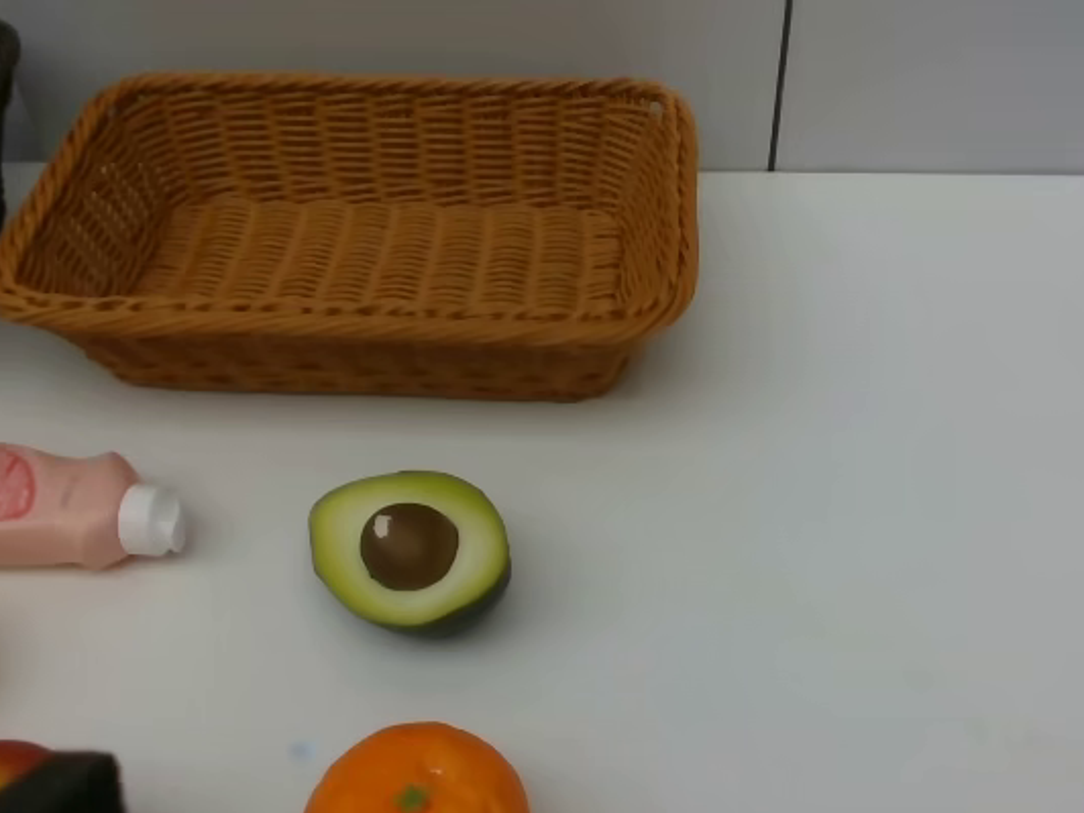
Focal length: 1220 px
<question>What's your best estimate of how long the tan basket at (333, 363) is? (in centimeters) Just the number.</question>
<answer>29.4</answer>
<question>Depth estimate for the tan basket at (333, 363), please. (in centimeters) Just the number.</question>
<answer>52.0</answer>
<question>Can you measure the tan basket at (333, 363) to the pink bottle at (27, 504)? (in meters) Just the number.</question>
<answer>0.131</answer>
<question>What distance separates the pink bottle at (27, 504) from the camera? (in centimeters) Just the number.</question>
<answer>47.5</answer>
